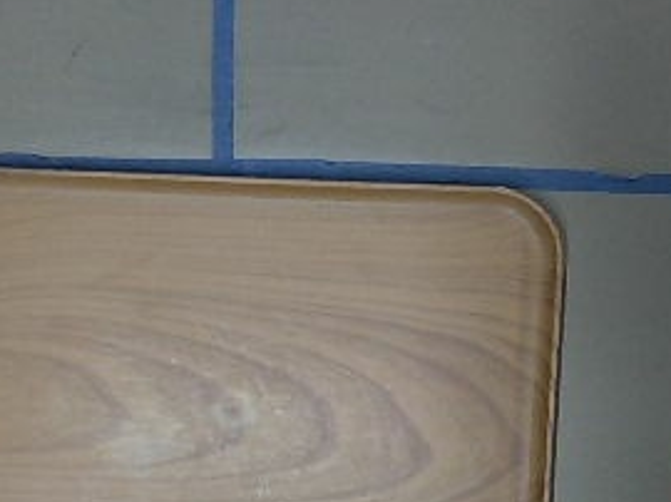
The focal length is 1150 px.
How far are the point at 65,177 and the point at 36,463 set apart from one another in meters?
0.140

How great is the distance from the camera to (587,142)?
541 mm

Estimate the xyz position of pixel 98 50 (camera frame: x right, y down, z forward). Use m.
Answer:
(-0.111, -0.093, 0.561)

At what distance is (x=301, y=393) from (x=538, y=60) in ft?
0.631

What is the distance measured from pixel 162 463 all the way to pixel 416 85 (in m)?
0.219

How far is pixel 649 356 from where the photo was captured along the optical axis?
1.774ft

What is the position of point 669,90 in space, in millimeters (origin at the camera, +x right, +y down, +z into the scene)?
(155, -74, 537)

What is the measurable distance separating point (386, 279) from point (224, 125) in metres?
0.105

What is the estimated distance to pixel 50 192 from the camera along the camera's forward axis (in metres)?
0.562

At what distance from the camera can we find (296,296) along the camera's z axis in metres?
0.553

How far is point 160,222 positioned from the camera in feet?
1.831

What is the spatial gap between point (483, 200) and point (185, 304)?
0.495 feet

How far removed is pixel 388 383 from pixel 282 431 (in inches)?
2.25

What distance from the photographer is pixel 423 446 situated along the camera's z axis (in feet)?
1.801

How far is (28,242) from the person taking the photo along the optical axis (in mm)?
563

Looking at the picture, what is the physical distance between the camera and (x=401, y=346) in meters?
0.549

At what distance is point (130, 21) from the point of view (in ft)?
1.834

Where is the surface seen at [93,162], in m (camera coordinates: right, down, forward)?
(-0.115, -0.041, 0.562)
